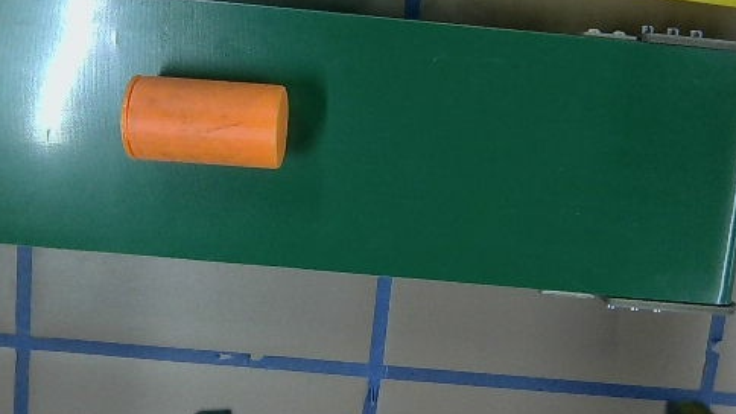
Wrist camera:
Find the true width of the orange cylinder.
~0.043 m

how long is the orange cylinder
~0.087 m

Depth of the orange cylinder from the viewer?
~0.375 m

